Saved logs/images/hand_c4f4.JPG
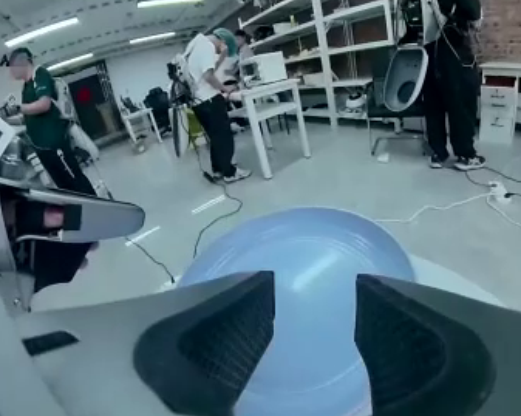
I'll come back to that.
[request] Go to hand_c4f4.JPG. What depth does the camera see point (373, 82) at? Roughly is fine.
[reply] 159 cm
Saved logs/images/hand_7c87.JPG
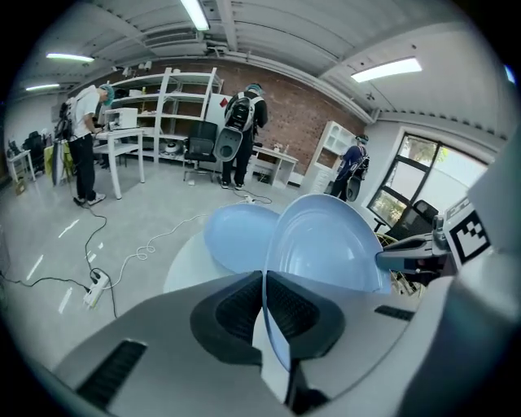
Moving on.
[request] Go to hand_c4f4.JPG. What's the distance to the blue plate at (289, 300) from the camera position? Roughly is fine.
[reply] 26 cm
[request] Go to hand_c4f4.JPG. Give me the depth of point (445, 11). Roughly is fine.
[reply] 75 cm
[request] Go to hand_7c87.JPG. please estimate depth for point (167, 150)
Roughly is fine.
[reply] 197 cm
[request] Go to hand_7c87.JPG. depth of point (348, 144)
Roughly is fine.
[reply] 245 cm
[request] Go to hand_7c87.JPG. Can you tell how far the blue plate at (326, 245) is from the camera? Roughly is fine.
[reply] 15 cm
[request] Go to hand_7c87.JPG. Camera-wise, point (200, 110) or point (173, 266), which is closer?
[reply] point (173, 266)
